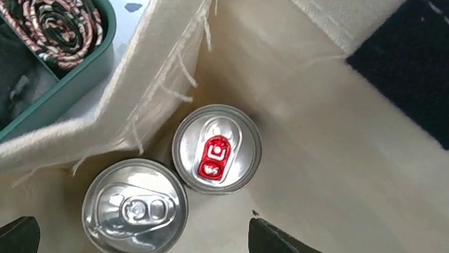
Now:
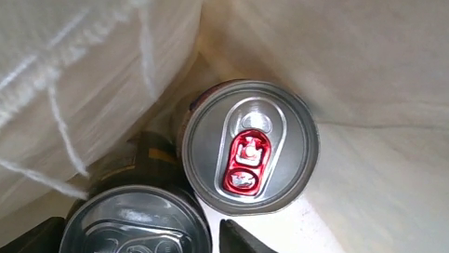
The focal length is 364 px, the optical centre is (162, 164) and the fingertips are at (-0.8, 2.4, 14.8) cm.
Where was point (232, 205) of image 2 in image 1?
[204, 187]
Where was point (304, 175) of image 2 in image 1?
[251, 172]
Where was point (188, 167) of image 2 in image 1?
[176, 157]
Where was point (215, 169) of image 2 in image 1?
[193, 160]
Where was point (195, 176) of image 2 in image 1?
[180, 163]
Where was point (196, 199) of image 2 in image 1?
[180, 180]
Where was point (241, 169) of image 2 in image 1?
[211, 162]
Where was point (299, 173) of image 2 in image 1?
[248, 170]
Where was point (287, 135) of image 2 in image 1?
[242, 143]
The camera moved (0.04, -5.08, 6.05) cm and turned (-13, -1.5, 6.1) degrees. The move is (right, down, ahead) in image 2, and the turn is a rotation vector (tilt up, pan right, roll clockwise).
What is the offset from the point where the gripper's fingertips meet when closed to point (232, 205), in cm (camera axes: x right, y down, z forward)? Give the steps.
Same point in image 1: (204, 187)
Lens distortion: small
Without the rotation = (204, 187) rotated by (13, 1.5, -6.1) degrees = (212, 99)
Parallax in y = 99 - 205 = -106 px
Pixels from centre = 99 - 164 = -65 px
Depth = (focal length * move down - pixels from centre * move ahead) / parallax = (364 * (-5.08) - (-65) * 6.05) / (-106) = (-1849.12 - (-393.25)) / (-106) = -1455.87 / (-106) = 13.7 cm
Right of the camera = (x - centre x) * depth / focal length = (232 - 162) * 13.7 / 364 = 2.6 cm
Down from the camera = (y - centre y) * depth / focal length = (205 - 164) * 13.7 / 364 = 1.5 cm
From the fingertips = (right, down, depth) - fingertips = (2.6, 1.5, 13.7) - (-0.8, 2.4, 14.8) = (3.4, -0.9, -1.1) cm
If I closed now, would that point be between the fingertips? maybe
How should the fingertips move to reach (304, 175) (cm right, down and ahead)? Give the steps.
Same point in image 1: (251, 172)
Lens distortion: small
Without the rotation = (251, 172) rotated by (13, 1.5, -6.1) degrees = (259, 78)
Parallax in y = 78 - 175 = -97 px
Pixels from centre = 78 - 164 = -86 px
Depth = (focal length * move down - pixels from centre * move ahead) / parallax = (364 * (-5.08) - (-86) * 6.05) / (-97) = (-1849.12 - (-520.3)) / (-97) = -1328.82 / (-97) = 13.7 cm
Right of the camera = (x - centre x) * depth / focal length = (304 - 162) * 13.7 / 364 = 5.3 cm
Down from the camera = (y - centre y) * depth / focal length = (175 - 164) * 13.7 / 364 = 0.4 cm
From the fingertips = (right, down, depth) - fingertips = (5.3, 0.4, 13.7) - (-0.8, 2.4, 14.8) = (6.1, -2.0, -1.1) cm
If I closed now, would that point be between the fingertips? no
